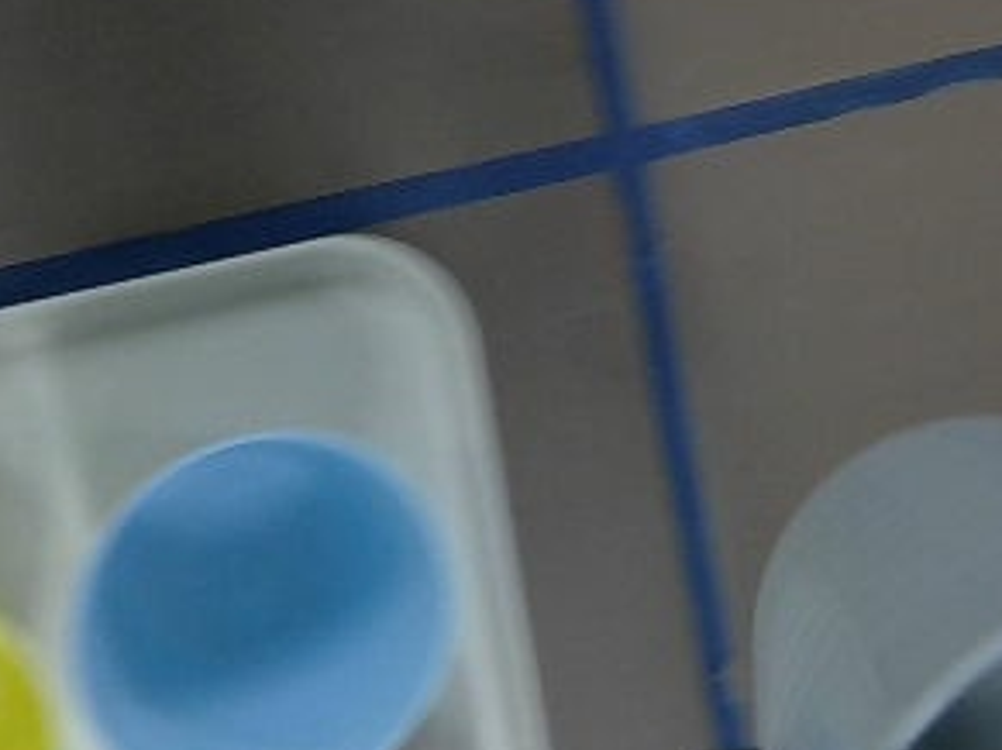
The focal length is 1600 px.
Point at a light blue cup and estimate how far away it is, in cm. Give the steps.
Pixel: (270, 603)
Edges: (100, 732), (424, 517)
Apparent size = √((424 - 100)² + (732 - 517)²) = 389 px
True size ≈ 9.1 cm
Distance = focal length × true size / apparent size = 1600 × 9.1 / 389 = 37.4 cm
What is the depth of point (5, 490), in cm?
39.7
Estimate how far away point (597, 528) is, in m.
0.47
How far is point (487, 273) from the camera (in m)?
0.46
